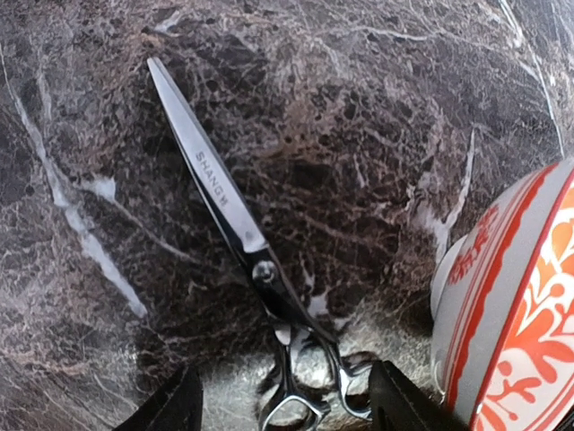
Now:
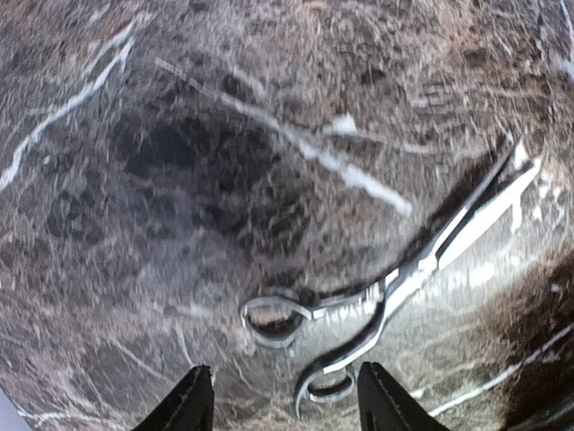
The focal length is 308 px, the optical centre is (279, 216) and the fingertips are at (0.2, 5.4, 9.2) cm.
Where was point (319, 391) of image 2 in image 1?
out of view
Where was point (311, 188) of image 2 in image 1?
[49, 238]
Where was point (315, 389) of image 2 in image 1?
out of view
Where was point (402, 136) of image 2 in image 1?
[162, 228]
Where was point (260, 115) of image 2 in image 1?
[35, 136]
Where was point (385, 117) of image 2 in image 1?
[152, 196]
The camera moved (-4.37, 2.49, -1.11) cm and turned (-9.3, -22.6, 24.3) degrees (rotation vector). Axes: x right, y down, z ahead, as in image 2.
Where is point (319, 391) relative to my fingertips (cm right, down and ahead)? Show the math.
Same point in image 1: out of view, so can't triangulate
Depth ≈ 13.7 cm
Right of the camera ≈ 2.0 cm
Down from the camera ≈ 8.7 cm
Offset = (right, down, depth) - fingertips = (2.0, 8.7, 13.7) - (0.2, 5.4, 9.2) = (1.8, 3.3, 4.5) cm
Between the fingers? no
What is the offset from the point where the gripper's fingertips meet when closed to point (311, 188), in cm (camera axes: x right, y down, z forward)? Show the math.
Same point in image 1: (49, 238)
Lens distortion: too large to triangulate
Depth ≈ 11.3 cm
Right of the camera = (x - centre x) · depth / focal length = (311 - 279) · 11.3 / 308 = 1.2 cm
Down from the camera = (y - centre y) · depth / focal length = (188 - 216) · 11.3 / 308 = -1.0 cm
Offset = (right, down, depth) - fingertips = (1.2, -1.0, 11.3) - (0.2, 5.4, 9.2) = (1.0, -6.4, 2.1) cm
Between the fingers? no
